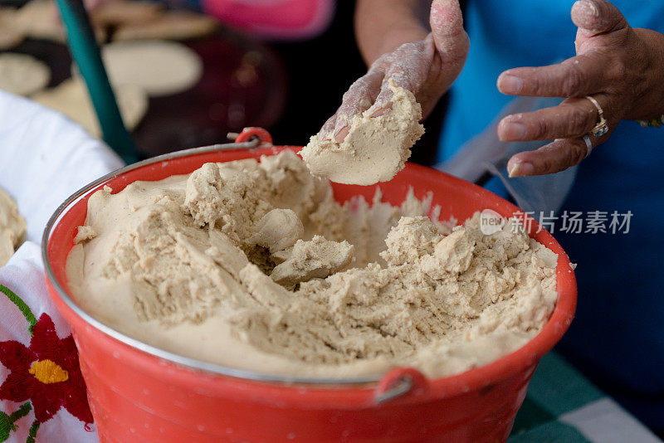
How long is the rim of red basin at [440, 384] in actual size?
11.0 inches.

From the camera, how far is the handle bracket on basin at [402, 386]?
16.8 inches.

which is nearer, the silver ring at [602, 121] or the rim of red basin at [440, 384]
The rim of red basin.

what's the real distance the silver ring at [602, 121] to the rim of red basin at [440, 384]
8.9 inches.

